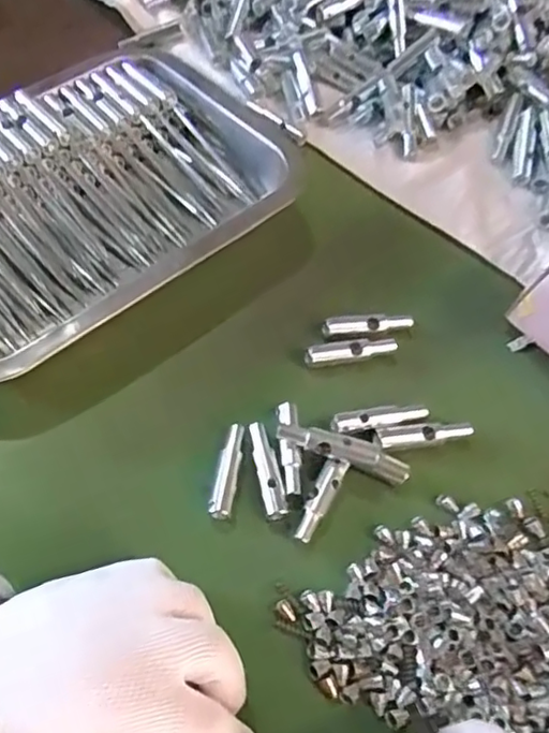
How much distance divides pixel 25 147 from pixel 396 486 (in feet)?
0.960

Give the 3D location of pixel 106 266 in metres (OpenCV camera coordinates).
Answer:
(-0.108, -0.060, 0.387)

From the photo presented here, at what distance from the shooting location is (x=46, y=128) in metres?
0.389

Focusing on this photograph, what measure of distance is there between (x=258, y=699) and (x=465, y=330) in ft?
0.801

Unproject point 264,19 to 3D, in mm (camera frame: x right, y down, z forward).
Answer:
(-16, -263, 515)

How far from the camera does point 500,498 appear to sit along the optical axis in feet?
1.165

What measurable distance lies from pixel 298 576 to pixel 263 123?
1.029 feet

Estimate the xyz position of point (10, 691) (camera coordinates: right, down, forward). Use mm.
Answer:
(-103, 127, 224)

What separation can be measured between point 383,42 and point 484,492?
0.341 m

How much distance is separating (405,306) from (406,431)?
89 mm

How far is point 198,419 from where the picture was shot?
34.7cm

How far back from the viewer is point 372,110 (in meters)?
0.484

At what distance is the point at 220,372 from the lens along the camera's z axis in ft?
1.200

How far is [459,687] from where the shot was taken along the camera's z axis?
29.7 cm

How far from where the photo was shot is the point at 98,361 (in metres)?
0.358

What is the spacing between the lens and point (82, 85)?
0.426 meters

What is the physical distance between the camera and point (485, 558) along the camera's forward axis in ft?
1.090
